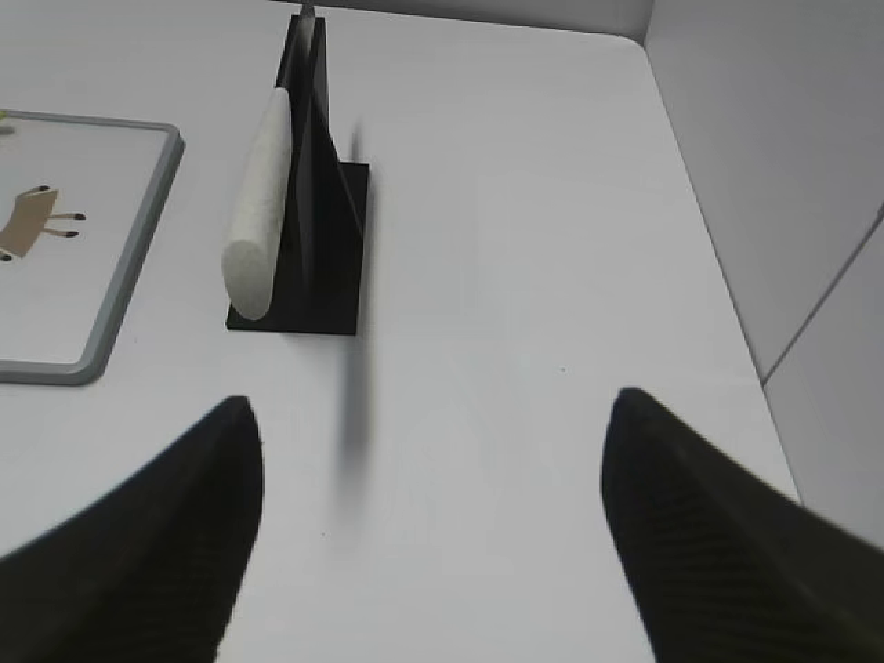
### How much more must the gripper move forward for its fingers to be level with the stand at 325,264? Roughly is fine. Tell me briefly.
Estimated 12 inches.

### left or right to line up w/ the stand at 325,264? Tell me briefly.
Easy: left.

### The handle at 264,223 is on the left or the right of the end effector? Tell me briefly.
Left, as far as I can tell.

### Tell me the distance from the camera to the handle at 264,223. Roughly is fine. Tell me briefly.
Roughly 10 inches.

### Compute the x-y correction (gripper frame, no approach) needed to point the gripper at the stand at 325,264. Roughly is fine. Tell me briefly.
Move the gripper 3 inches left and 3 inches down.

